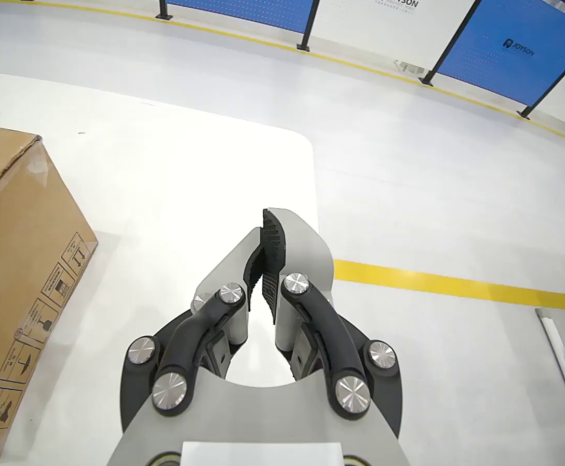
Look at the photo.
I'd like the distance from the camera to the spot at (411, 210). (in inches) 57.5in
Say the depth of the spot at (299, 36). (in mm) 2382mm
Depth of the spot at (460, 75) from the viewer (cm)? 264.9cm
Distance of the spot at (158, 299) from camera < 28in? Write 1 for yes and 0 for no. 1
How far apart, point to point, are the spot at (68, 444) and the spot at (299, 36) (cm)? 308.2cm
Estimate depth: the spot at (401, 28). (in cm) 232.8cm
